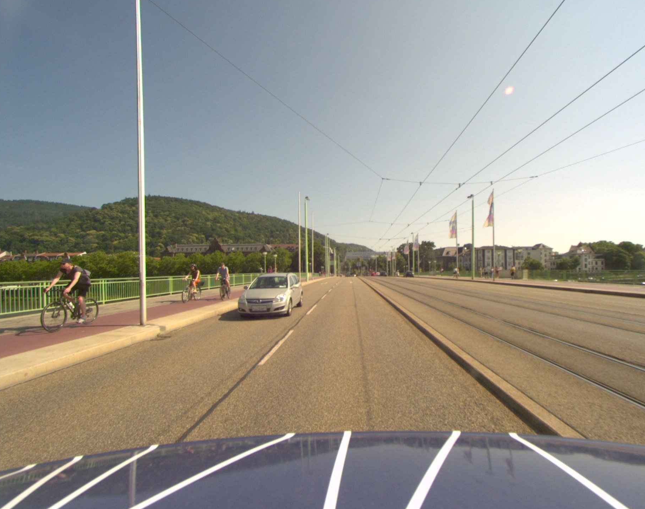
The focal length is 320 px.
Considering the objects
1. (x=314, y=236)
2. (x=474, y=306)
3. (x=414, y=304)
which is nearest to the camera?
(x=474, y=306)

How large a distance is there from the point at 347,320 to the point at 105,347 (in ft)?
20.5

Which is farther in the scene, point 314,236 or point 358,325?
point 314,236

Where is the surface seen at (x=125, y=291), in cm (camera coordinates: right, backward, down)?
(-866, -1508, 169)

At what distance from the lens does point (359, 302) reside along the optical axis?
15.4 metres

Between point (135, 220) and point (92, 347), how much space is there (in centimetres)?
327

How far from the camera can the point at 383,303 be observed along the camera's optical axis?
14.4m

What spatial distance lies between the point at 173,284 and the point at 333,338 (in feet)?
46.6

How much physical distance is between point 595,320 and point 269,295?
9768 millimetres

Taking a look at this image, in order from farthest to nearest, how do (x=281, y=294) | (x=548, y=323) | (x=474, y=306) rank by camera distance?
(x=474, y=306)
(x=281, y=294)
(x=548, y=323)

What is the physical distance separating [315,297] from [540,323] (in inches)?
493

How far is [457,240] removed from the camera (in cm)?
4515

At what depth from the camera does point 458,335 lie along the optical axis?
6.97m

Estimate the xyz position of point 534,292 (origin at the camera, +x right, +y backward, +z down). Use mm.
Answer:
(13892, -19777, 2440)

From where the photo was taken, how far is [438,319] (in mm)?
9172

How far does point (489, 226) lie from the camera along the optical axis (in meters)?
33.1

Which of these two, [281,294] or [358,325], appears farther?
[281,294]

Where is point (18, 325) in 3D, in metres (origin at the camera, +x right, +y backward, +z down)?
(-8.42, -9.68, 2.03)

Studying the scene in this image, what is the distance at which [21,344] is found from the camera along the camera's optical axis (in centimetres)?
730

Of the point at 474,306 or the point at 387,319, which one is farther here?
the point at 474,306

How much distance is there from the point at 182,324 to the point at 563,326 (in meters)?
10.3

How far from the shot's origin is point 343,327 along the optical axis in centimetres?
898

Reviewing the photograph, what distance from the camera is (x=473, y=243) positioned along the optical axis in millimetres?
39142
